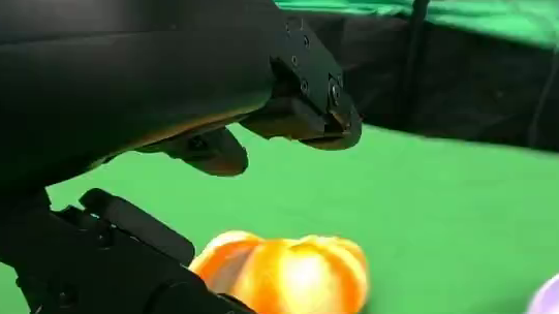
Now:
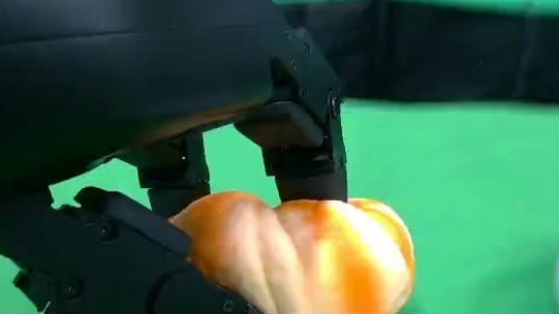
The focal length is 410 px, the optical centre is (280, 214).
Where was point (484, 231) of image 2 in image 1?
[483, 268]
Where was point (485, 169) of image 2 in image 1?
[491, 209]
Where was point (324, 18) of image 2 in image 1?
[360, 35]
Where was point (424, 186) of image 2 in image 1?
[438, 220]
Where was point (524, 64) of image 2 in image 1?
[544, 96]
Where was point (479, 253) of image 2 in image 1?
[477, 287]
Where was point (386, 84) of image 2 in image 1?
[412, 102]
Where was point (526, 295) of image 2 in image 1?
out of view
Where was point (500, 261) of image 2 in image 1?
[493, 296]
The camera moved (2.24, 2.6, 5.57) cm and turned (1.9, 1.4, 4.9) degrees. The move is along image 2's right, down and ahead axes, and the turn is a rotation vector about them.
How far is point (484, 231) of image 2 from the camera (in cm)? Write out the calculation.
Match in image 1: (483, 268)
Lens distortion: small
Corrected for the turn = (483, 268) rotated by (-1.9, -1.4, -4.9) degrees = (476, 264)
Shift in y = 264 - 231 = 33 px
Pixels from centre = 264 - 214 = 50 px
Depth = (focal length * move down - pixels from centre * move ahead) / shift = (410 * 2.6 - 50 * 5.57) / 33 = (1066 - 278.5) / 33 = 787.5 / 33 = 23.9 cm
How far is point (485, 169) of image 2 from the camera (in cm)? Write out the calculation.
Match in image 1: (491, 209)
Lens distortion: small
Corrected for the turn = (491, 209) rotated by (-1.9, -1.4, -4.9) degrees = (478, 205)
Shift in y = 205 - 169 = 36 px
Pixels from centre = 205 - 214 = -9 px
Depth = (focal length * move down - pixels from centre * move ahead) / shift = (410 * 2.6 - (-9) * 5.57) / 36 = (1066 - (-50.13)) / 36 = 1116.13 / 36 = 31.0 cm
